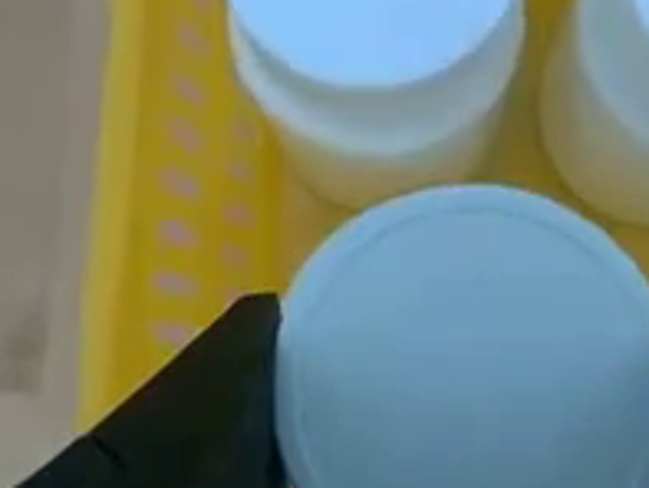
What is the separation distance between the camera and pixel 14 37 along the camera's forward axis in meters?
0.198

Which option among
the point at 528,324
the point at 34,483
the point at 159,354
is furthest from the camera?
the point at 159,354

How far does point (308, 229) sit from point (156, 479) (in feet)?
0.378

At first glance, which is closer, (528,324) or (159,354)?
(528,324)

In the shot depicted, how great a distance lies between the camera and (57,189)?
0.193 metres

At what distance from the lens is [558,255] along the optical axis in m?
0.095

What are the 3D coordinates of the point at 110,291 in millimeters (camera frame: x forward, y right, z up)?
(131, -26, -6)

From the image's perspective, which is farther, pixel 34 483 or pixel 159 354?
pixel 159 354

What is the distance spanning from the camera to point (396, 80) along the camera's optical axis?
117mm

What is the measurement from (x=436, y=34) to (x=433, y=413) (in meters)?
0.045

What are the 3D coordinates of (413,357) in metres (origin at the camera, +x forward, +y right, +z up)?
(0.094, 0.008, -0.010)

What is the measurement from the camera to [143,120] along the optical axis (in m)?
0.139

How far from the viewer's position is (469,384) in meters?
0.094

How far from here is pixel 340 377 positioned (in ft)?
0.309

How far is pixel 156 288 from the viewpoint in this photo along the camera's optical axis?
14.1cm

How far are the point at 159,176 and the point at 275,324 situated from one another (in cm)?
5.0

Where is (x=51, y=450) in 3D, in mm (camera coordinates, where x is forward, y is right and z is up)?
(186, -46, -35)

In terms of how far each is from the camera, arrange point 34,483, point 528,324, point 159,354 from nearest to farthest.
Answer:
point 34,483 → point 528,324 → point 159,354

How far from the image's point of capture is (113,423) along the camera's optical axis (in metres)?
0.079
